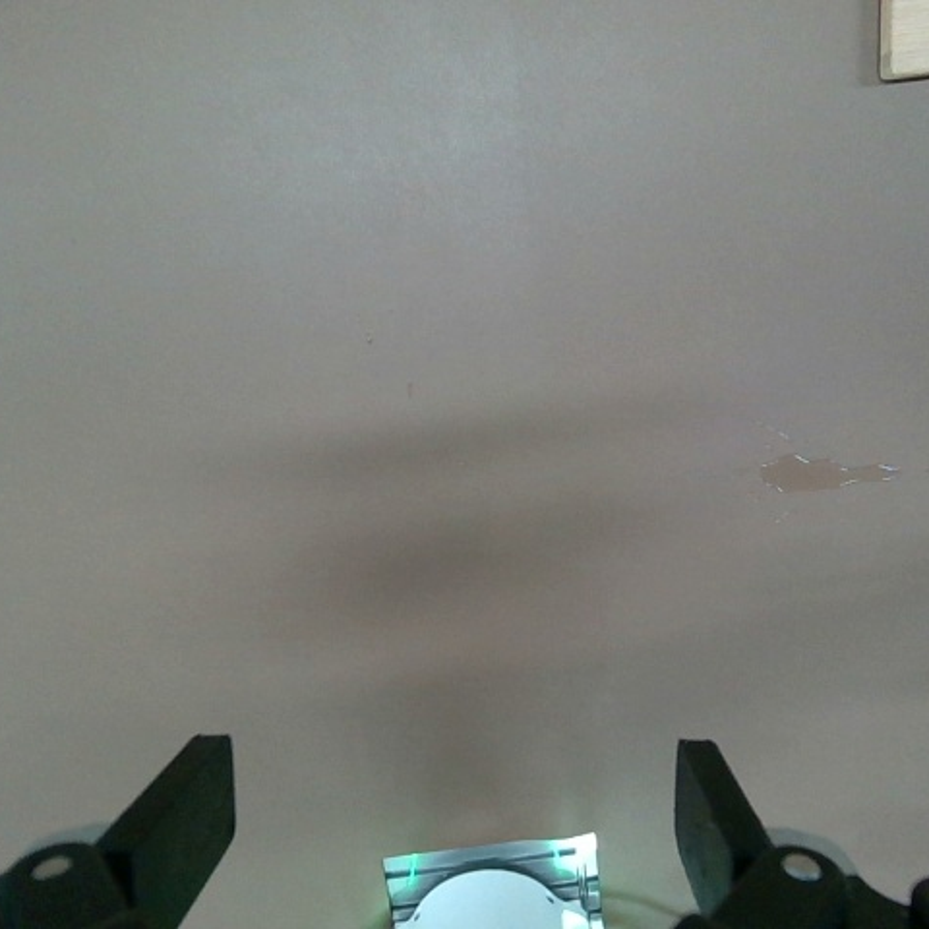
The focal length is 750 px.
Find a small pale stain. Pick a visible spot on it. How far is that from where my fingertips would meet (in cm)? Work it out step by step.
Where the fingertips would meet: pixel (458, 756), depth ≈ 16.4 cm
Small pale stain: pixel (794, 473), depth ≈ 59.3 cm
Ahead = object depth - fingertip depth = 59.3 - 16.4 = 42.9 cm
Right of the fingertips ≈ 23.9 cm
Down from the fingertips ≈ -6.2 cm
Distance = sqrt(ahead^2 + right^2 + down^2) = sqrt(42.9^2 + 23.9^2 + (-6.2)^2) = 49.5 cm
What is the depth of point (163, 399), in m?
0.551
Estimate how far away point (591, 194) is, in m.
0.524
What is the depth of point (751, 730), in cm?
66.2
